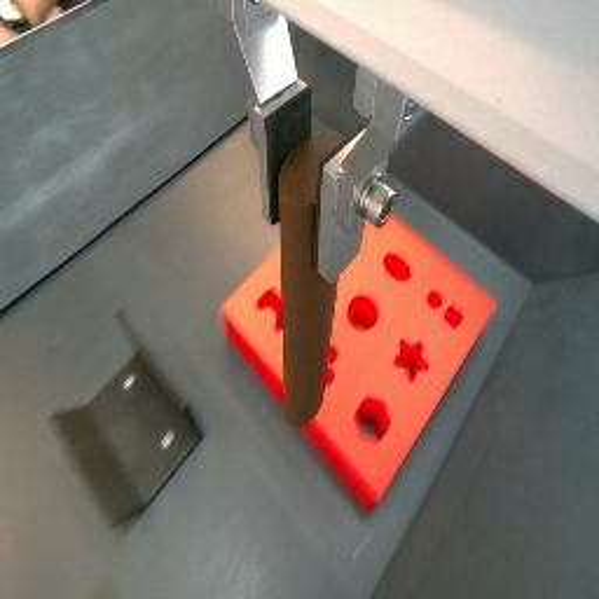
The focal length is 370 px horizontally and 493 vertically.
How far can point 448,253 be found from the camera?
20.41 inches

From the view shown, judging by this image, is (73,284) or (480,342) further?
(73,284)

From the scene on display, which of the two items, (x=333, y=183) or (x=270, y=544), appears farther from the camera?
(x=270, y=544)

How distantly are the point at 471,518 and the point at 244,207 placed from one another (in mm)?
415

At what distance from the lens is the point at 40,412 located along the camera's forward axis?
0.420 meters

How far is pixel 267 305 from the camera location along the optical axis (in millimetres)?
442

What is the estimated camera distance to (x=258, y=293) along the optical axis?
1.407 ft

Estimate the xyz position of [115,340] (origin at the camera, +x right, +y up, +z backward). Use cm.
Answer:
(-22.4, -3.9, -46.0)

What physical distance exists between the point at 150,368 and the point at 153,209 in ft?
0.739

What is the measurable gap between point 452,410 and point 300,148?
1.198ft

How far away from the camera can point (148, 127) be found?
560mm

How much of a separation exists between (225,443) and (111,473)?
11.9cm

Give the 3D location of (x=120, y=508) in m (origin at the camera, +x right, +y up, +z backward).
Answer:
(-0.168, -0.153, -0.353)

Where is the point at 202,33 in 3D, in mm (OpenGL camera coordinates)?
(-150, 330, -600)

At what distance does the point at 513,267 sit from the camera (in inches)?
19.92

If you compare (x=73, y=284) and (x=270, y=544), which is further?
(x=73, y=284)

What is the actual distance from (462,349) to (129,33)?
22.42 inches

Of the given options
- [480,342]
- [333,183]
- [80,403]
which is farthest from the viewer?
[480,342]

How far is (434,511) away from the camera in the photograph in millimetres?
360

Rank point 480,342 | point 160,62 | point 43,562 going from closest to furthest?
point 43,562 → point 480,342 → point 160,62

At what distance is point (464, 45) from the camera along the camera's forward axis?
0.214 feet

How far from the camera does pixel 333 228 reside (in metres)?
0.123

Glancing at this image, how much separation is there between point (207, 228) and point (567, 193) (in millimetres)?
510
